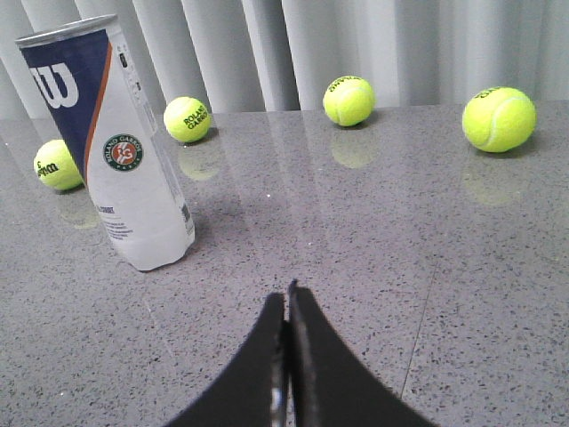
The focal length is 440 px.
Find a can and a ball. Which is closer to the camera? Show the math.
Can: at (80, 61), depth ≈ 29.7 cm
Ball: at (500, 116), depth ≈ 42.9 cm
Depths: 29.7 < 42.9
Closer to the camera: can
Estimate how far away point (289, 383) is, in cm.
9.9
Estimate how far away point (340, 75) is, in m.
0.70
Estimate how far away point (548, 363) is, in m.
0.25
